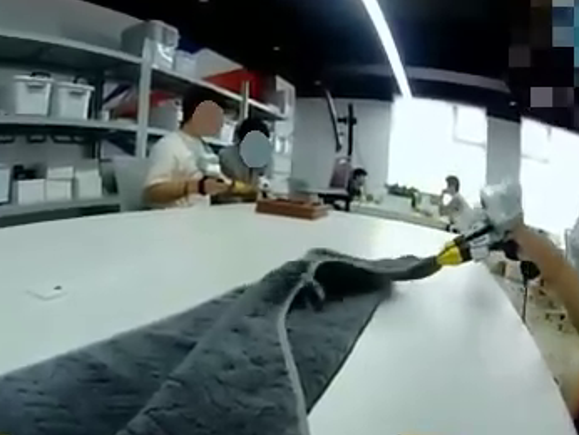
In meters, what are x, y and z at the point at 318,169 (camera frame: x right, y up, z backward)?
(0.540, 0.854, -6.331)

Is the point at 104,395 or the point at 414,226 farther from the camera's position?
the point at 414,226

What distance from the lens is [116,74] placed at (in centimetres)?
277.5

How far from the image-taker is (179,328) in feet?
0.975

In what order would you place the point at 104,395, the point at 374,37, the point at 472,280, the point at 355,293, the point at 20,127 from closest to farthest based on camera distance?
the point at 104,395, the point at 355,293, the point at 472,280, the point at 20,127, the point at 374,37

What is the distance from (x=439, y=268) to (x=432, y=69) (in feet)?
18.964

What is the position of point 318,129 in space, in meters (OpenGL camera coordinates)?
(0.582, 1.603, -6.377)

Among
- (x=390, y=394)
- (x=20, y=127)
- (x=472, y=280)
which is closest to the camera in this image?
(x=390, y=394)

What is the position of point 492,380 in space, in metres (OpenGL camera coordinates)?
(0.213, -0.141, -0.284)

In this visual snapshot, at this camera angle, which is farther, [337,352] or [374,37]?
[374,37]

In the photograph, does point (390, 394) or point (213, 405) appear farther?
point (390, 394)

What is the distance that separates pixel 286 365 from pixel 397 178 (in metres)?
6.181

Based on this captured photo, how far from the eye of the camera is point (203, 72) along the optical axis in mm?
4278

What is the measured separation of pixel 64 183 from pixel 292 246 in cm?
216.6

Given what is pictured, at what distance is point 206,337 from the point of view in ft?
0.877

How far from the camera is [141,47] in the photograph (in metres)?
2.622

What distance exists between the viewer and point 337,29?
13.361 ft

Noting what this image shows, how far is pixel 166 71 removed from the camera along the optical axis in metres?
2.750

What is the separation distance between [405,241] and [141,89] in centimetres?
222.8

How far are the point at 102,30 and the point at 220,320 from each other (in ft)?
11.321

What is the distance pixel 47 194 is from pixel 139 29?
166.9 centimetres

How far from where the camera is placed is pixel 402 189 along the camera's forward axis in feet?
13.694

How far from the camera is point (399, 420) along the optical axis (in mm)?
214
